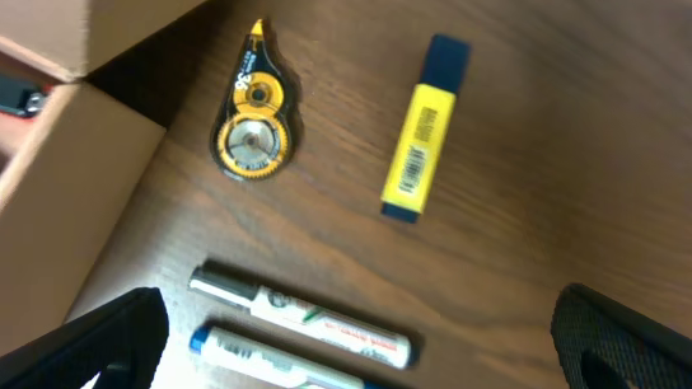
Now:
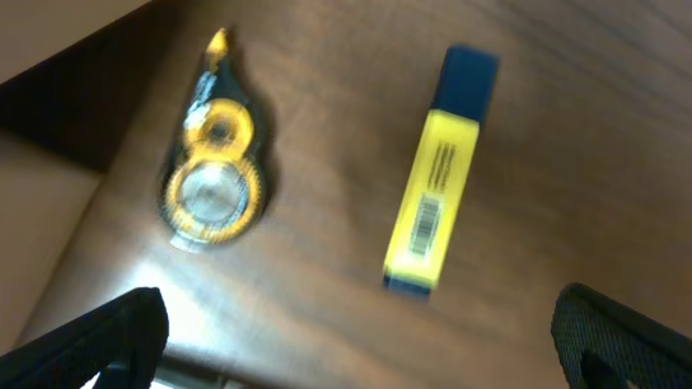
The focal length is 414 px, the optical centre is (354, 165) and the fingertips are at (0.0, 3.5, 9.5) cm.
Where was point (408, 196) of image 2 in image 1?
[400, 147]
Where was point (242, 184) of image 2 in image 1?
[274, 136]
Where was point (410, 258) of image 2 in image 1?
[401, 191]
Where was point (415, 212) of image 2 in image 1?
[405, 159]
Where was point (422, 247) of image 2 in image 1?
[411, 183]
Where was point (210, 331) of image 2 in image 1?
[248, 245]
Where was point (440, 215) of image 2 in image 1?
[425, 161]
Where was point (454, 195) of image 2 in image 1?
[436, 146]
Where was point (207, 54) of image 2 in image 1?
[249, 37]
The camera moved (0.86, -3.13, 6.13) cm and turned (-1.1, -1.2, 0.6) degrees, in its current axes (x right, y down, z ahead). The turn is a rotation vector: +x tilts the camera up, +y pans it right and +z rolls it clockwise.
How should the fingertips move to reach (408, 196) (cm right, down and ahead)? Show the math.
In image 1: (400, 147)
Lens distortion: small
Without the rotation = (400, 147) rotated by (1.1, 1.2, -0.6) degrees = (409, 138)
Parallax in y = 138 - 196 = -58 px
Pixels from centre = 138 - 165 = -27 px
Depth = (focal length · move down - pixels from centre · move ahead) / parallax = (414 · (-3.13) - (-27) · 6.13) / (-58) = (-1295.82 - (-165.51)) / (-58) = -1130.31 / (-58) = 19.5 cm
Right of the camera = (x - centre x) · depth / focal length = (408 - 354) · 19.5 / 414 = 2.5 cm
Down from the camera = (y - centre y) · depth / focal length = (196 - 165) · 19.5 / 414 = 1.5 cm
Offset = (right, down, depth) - fingertips = (2.5, 1.5, 19.5) - (0.0, 3.5, 9.5) = (2.5, -2.0, 10.0) cm
Between the fingers? no
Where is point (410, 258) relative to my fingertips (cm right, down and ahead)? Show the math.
In image 1: (401, 191)
Lens distortion: small
Without the rotation = (401, 191) rotated by (1.1, 1.2, -0.6) degrees = (410, 183)
Parallax in y = 183 - 258 = -75 px
Pixels from centre = 183 - 165 = 18 px
Depth = (focal length · move down - pixels from centre · move ahead) / parallax = (414 · (-3.13) - 18 · 6.13) / (-75) = (-1295.82 - 110.34) / (-75) = -1406.16 / (-75) = 18.7 cm
Right of the camera = (x - centre x) · depth / focal length = (410 - 354) · 18.7 / 414 = 2.5 cm
Down from the camera = (y - centre y) · depth / focal length = (258 - 165) · 18.7 / 414 = 4.2 cm
Offset = (right, down, depth) - fingertips = (2.5, 4.2, 18.7) - (0.0, 3.5, 9.5) = (2.5, 0.7, 9.2) cm
Between the fingers? no
